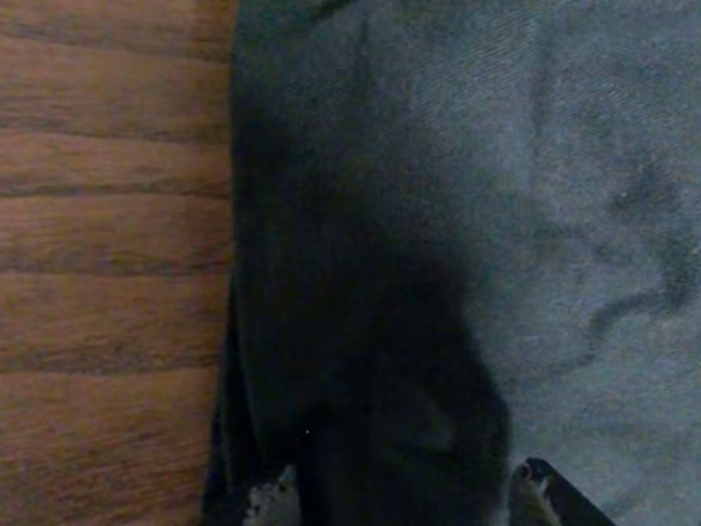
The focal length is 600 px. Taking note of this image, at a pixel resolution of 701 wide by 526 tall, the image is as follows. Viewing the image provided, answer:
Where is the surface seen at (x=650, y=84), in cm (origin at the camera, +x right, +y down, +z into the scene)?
(6.8, -4.1, 13.0)

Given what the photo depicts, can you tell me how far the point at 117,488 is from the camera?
0.295 ft

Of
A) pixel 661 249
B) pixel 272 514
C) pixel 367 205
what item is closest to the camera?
pixel 272 514

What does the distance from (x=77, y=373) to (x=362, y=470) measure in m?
0.046

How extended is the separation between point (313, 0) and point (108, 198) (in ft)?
0.152

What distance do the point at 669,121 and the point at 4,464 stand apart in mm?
143

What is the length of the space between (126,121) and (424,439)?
69 mm

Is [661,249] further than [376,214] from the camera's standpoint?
Yes

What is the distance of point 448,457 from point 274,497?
0.034 m

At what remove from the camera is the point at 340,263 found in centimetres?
10.0

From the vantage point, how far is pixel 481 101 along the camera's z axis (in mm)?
111

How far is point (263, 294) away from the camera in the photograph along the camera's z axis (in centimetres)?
9.6

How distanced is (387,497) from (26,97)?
0.082 metres

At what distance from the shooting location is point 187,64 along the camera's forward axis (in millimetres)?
96

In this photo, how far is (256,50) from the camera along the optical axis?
9.9 cm

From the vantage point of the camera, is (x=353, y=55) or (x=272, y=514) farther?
(x=353, y=55)

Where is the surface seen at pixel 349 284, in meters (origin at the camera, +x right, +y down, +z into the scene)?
(0.000, 0.004, 0.100)

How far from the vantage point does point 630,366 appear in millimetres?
119

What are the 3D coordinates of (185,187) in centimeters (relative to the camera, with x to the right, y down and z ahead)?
(-2.5, -1.2, 9.5)

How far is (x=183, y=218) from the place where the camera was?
9.5 centimetres

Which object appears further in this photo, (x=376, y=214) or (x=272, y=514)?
(x=376, y=214)

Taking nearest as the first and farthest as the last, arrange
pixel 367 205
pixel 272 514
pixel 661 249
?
pixel 272 514, pixel 367 205, pixel 661 249

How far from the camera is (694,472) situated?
12.4cm
